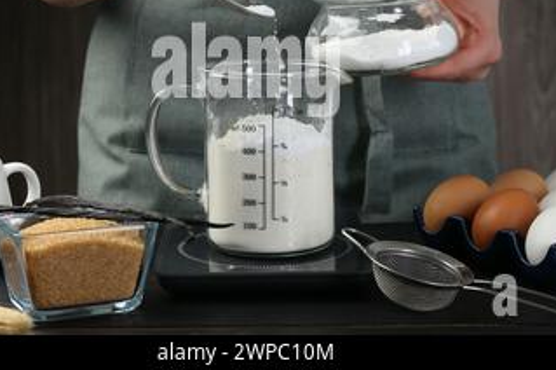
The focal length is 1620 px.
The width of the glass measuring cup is thirteen centimetres.
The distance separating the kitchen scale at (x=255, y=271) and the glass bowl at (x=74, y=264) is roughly twelve centimetres.
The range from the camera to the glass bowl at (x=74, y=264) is one hundred two centimetres.
